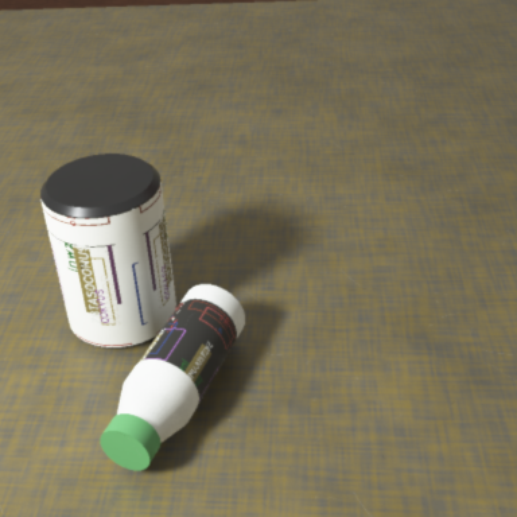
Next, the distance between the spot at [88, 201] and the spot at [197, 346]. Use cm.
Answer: 10.7 centimeters.
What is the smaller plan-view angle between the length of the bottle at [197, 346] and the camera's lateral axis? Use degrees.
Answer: 69°.
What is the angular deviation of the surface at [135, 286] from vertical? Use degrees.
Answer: 0°.
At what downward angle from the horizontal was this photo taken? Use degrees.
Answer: 36°.
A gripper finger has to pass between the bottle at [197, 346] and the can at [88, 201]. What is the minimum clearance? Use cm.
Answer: 1.1 centimeters.
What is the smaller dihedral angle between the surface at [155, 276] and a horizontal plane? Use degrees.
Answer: 90°.
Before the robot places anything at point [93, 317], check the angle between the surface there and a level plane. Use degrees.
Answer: 90°.
